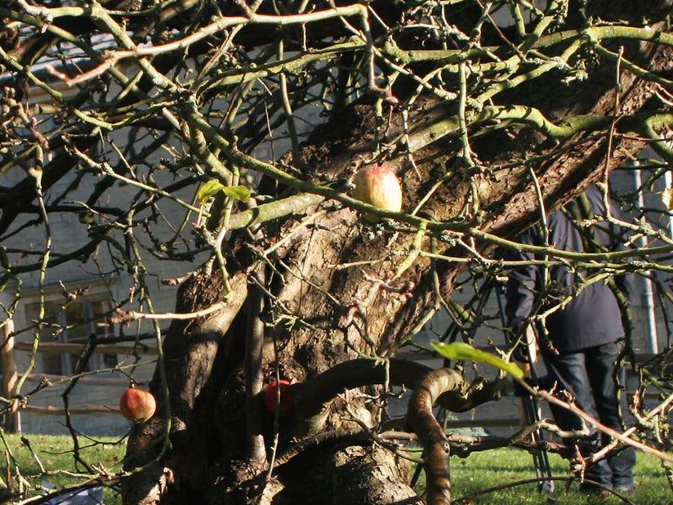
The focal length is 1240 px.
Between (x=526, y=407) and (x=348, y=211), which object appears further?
(x=526, y=407)

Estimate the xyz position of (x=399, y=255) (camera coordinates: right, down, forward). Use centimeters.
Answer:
(20, 1, 395)

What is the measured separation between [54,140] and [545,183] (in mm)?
1675

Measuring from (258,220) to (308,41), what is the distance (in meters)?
1.87

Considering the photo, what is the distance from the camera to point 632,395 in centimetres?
325

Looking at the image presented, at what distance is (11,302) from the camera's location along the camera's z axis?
377 centimetres

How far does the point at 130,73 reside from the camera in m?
3.45

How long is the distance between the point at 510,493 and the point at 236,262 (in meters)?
3.76

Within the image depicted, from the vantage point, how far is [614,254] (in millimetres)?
2568

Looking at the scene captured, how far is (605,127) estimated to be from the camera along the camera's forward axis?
4038mm

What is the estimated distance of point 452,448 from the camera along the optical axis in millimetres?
3172

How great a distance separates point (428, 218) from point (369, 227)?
126cm

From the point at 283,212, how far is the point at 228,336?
1007 millimetres

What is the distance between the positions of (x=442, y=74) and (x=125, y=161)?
1.12 meters

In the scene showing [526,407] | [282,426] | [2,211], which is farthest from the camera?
[526,407]

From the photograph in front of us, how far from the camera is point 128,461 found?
12.0 feet

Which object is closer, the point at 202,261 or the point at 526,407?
the point at 202,261

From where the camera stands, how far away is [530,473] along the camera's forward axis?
313 inches

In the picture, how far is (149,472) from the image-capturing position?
3.63 meters

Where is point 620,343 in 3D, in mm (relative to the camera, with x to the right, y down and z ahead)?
(1691, 549, 7459)

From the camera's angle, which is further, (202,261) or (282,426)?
(202,261)

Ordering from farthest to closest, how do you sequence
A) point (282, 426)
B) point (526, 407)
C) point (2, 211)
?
point (526, 407) → point (2, 211) → point (282, 426)

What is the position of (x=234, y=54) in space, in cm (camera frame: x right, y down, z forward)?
(-36, -68, 436)
